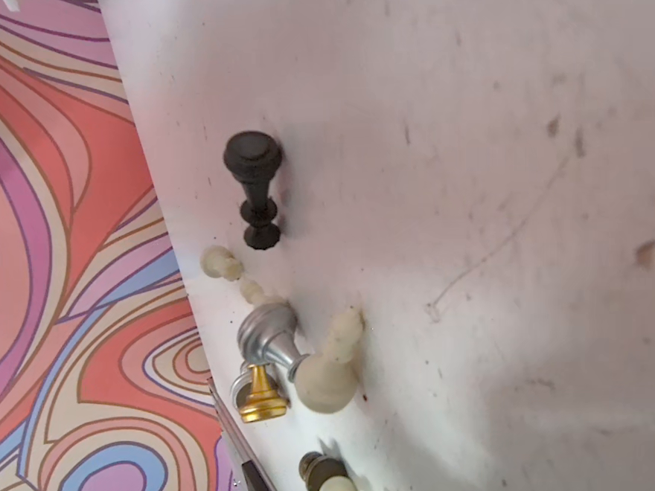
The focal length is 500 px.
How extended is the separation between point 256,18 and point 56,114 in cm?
54.0

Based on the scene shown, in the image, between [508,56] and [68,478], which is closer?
[508,56]

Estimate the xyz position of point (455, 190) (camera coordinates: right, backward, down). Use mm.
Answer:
(25, -93, -10)

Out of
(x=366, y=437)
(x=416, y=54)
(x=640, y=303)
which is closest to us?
(x=640, y=303)

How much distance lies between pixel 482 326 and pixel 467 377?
0.62 inches

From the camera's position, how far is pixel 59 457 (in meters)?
0.658

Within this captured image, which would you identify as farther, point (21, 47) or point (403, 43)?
point (21, 47)

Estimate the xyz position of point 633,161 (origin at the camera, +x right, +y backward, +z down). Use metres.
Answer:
(0.038, -0.057, -0.010)

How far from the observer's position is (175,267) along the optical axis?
687 millimetres

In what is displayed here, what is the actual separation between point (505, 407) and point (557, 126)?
2.16 inches

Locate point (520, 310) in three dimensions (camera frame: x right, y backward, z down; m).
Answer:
(0.035, -0.084, 0.011)

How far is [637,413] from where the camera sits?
0.065 m

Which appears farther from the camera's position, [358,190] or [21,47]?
[21,47]

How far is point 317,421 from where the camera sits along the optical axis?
236 millimetres

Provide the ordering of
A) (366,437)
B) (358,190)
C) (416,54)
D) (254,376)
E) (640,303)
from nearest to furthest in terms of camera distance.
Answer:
(640,303), (416,54), (358,190), (366,437), (254,376)

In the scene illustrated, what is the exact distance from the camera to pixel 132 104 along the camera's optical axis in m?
0.572

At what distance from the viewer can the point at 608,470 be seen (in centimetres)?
7.3

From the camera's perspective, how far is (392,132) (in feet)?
0.357

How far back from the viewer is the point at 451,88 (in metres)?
0.087

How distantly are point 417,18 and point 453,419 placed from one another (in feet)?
0.273

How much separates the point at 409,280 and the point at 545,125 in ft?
0.186

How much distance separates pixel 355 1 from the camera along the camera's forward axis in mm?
110
